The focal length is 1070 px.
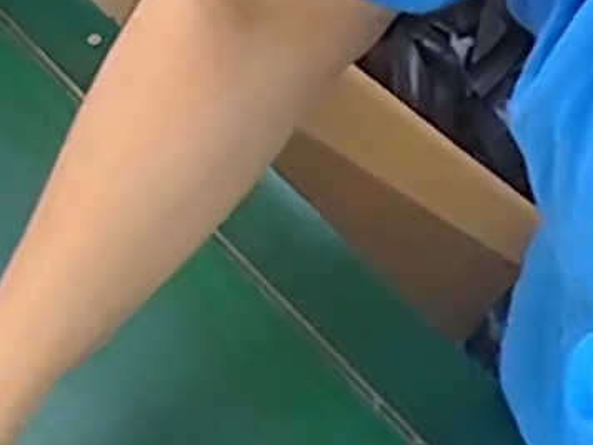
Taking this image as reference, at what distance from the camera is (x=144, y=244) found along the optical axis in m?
0.42

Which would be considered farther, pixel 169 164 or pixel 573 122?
pixel 169 164

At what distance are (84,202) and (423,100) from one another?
36.5 centimetres

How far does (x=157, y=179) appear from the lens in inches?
16.13

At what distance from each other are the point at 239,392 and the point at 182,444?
40 mm

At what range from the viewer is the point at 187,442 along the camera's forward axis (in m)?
0.56

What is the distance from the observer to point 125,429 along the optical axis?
54.8 cm

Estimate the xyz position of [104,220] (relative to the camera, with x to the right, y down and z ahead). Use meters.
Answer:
(-0.074, -0.001, 0.409)

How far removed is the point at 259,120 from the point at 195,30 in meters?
0.04

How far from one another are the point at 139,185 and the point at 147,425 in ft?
0.61

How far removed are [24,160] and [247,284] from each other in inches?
6.15

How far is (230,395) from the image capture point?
1.846 feet

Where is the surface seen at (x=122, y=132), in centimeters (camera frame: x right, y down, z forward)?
(-6.6, -3.4, 40.4)

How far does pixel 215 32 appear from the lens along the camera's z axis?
0.39 m

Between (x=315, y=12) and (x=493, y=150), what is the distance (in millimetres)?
357

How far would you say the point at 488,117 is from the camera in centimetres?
72.7

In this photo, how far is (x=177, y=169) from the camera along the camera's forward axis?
410 mm

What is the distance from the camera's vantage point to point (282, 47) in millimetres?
400

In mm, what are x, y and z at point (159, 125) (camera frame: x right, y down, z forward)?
(-52, -37, 404)

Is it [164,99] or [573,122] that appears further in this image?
[164,99]
